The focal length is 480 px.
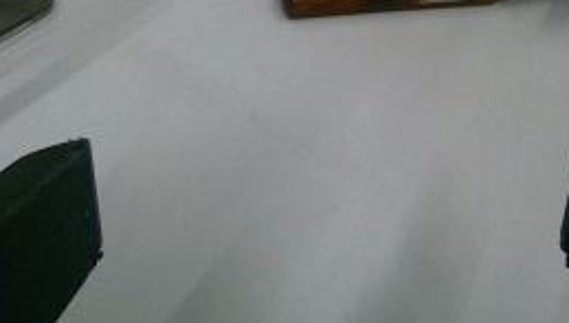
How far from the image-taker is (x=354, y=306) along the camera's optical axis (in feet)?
0.423

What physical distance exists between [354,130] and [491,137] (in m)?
0.049

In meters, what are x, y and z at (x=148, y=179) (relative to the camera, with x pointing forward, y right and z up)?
(0.145, -0.041, -0.005)

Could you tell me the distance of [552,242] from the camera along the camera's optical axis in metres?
0.146

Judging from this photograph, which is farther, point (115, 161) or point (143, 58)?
point (143, 58)

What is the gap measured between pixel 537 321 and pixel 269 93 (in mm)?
107

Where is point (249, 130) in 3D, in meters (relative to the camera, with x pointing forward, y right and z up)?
(0.159, -0.012, 0.010)

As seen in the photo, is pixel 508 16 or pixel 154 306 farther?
pixel 508 16

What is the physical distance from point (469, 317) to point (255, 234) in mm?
62

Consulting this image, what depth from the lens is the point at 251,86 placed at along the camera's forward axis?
17.0 centimetres

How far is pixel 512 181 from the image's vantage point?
0.157 meters

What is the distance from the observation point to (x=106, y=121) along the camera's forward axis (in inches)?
6.11

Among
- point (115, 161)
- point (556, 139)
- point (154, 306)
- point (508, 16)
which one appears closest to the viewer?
point (154, 306)

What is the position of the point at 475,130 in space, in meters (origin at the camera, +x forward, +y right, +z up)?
(0.168, 0.068, 0.011)

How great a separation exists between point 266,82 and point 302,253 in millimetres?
66

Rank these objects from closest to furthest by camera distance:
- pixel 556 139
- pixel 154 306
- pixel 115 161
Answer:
pixel 154 306
pixel 115 161
pixel 556 139

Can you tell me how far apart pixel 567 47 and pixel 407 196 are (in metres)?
0.116

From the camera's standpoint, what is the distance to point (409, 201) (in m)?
0.149

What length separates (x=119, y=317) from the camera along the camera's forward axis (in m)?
0.122

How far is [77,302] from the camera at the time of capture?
4.84 inches

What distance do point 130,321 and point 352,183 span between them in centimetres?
7.4

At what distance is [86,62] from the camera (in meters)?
0.169

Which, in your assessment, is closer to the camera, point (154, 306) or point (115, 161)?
point (154, 306)
